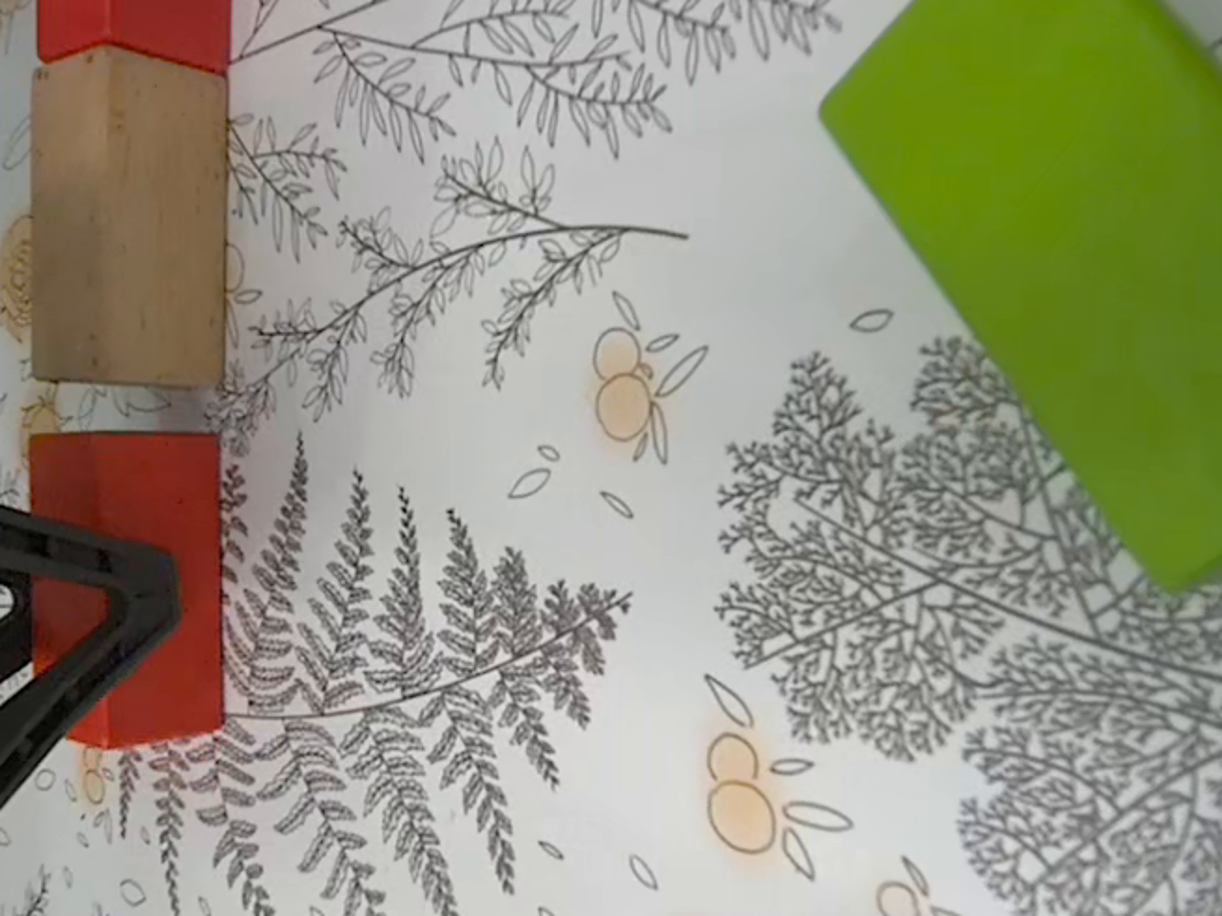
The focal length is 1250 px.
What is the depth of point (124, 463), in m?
0.251
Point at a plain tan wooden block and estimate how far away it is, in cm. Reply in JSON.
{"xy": [131, 112], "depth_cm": 24.5}
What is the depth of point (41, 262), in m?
0.258
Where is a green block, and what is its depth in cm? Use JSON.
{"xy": [1213, 338], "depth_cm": 11.4}
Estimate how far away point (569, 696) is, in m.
0.205
